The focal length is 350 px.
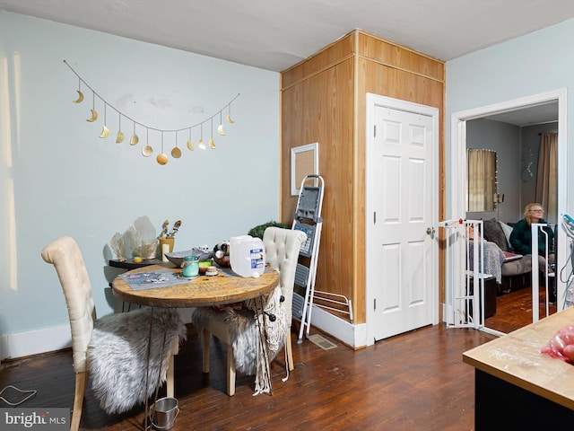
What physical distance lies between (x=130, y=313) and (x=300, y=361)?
49.5 inches

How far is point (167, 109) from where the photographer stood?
3.15 m

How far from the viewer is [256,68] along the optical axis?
3600 millimetres

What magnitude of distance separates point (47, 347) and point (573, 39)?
180 inches

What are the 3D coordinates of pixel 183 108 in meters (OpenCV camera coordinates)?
(-0.96, -0.99, 3.22)

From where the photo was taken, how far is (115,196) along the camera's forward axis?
2969mm

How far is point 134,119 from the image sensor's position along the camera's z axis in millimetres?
3025

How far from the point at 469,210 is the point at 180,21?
5074mm

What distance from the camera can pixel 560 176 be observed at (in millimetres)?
2609

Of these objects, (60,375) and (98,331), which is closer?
(98,331)

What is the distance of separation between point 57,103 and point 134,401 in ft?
7.54

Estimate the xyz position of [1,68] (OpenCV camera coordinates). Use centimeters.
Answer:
(-209, -108, 255)

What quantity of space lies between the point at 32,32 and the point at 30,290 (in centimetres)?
196

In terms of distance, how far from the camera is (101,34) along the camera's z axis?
2865mm

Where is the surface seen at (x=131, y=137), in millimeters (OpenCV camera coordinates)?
(-1350, -673, 3018)

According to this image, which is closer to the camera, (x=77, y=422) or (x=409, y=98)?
(x=77, y=422)

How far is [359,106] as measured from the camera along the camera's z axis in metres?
2.82

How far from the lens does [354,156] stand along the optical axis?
2828mm

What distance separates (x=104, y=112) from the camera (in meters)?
2.91

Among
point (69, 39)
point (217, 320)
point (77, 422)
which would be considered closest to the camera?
point (77, 422)

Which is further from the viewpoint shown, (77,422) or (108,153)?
(108,153)

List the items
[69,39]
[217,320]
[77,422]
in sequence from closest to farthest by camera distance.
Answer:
[77,422], [217,320], [69,39]

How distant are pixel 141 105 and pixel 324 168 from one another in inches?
67.2
